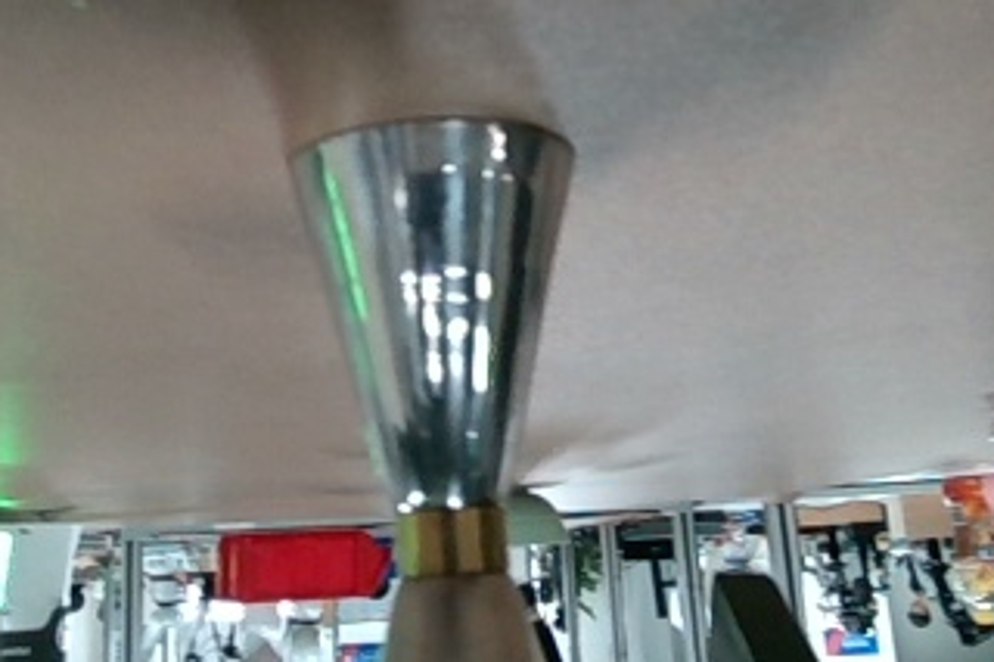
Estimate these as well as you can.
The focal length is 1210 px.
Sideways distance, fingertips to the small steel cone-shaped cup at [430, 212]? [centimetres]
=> Right: 1.0cm
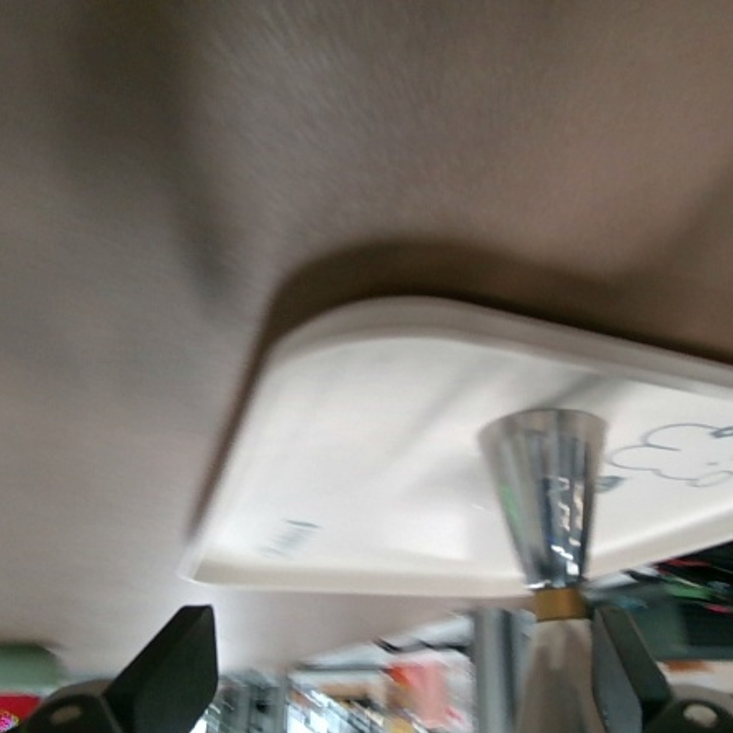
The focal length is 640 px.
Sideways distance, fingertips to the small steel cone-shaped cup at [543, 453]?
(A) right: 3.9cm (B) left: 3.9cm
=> (A)
